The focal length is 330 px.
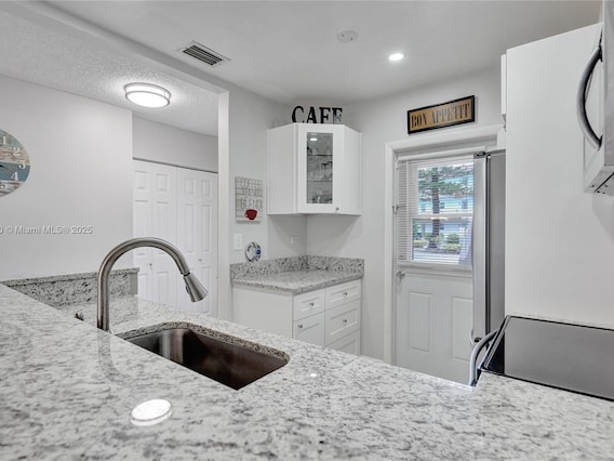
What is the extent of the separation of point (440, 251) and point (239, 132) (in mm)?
2000

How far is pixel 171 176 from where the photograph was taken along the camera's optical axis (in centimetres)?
407

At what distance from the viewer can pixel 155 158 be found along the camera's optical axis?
12.7 feet

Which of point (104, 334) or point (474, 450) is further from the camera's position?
point (104, 334)

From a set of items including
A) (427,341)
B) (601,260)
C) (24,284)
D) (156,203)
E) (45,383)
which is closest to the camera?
(45,383)

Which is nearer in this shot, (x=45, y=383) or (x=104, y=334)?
(x=45, y=383)

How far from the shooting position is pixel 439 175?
9.38 ft

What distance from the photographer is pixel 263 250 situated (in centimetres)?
307

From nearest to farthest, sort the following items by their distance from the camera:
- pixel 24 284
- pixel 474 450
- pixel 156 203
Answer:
pixel 474 450 < pixel 24 284 < pixel 156 203

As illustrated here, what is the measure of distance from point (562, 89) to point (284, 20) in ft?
4.92

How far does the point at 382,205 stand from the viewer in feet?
10.1

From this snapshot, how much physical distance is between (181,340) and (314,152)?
7.16 ft

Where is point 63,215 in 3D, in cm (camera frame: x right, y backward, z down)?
(-229, -305, -14)

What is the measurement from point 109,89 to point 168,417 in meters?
3.41

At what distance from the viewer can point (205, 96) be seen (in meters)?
3.13

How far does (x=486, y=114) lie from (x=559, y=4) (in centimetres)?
80

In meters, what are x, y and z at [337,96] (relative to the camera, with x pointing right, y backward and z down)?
(0.29, -3.14, -1.27)

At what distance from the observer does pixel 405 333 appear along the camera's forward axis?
3.00 m

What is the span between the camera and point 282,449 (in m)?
0.39

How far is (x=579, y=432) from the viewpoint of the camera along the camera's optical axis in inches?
21.0

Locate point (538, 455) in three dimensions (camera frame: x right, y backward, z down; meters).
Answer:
(0.31, -0.45, 0.30)

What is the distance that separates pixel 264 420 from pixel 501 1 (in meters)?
2.33

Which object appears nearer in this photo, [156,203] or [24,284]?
[24,284]
